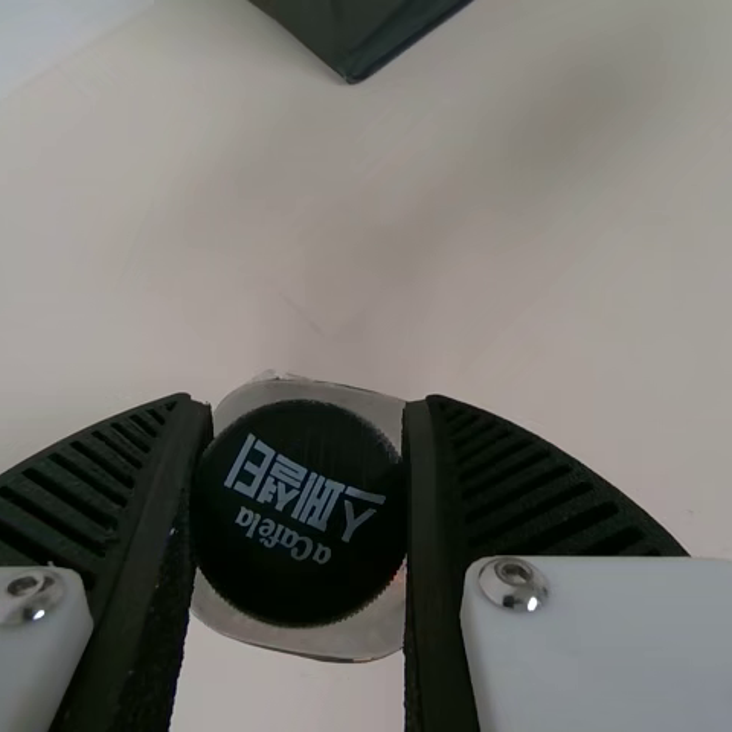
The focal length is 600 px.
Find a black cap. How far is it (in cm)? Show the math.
Location: (299, 491)
Edge pixels: (298, 401), (298, 624)
Span in the image = 624 - 401 = 223 px
Real span: about 3.8 cm
Depth = focal length * real span / span in the image = 600 * 3.8 / 223 = 10.2 cm
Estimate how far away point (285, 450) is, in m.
0.105
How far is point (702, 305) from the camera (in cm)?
33.4
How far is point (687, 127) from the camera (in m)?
0.373
